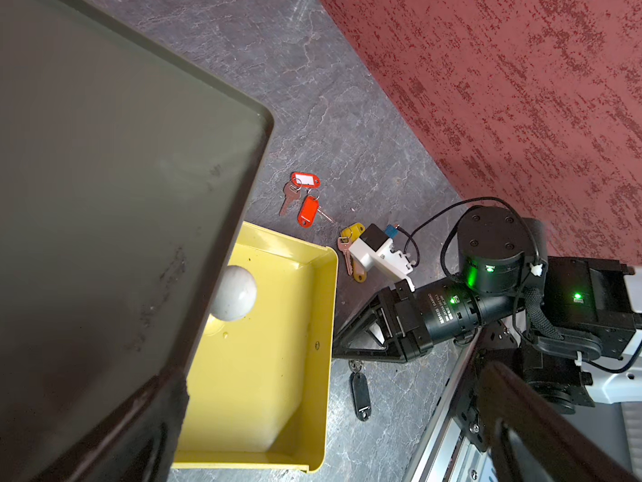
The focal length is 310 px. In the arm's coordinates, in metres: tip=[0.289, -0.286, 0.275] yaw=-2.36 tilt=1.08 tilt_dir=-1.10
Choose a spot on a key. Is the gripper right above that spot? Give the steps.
Key: at (293, 193)
Spot straight below the gripper: (269, 385)
Error right in the image ≈ 0.085 m
Error up in the image ≈ 0.233 m
Image right, in the arm's axes = (cos(yaw), sin(yaw)) = (cos(-2.36), sin(-2.36)) = (-0.710, -0.704)
Image up, in the arm's axes = (-sin(yaw), cos(yaw)) = (0.704, -0.710)
Move = error right * image right + error up * image up = 0.085 * (-0.710, -0.704) + 0.233 * (0.704, -0.710) = (0.104, -0.225) m
Goal = tip + move = (0.289, -0.286) + (0.104, -0.225) = (0.393, -0.511) m
Length of the move = sqrt(0.104^2 + (-0.225)^2) = 0.248 m
Lined up (within 0.02 m)? 0.248 >= 0.02, so no
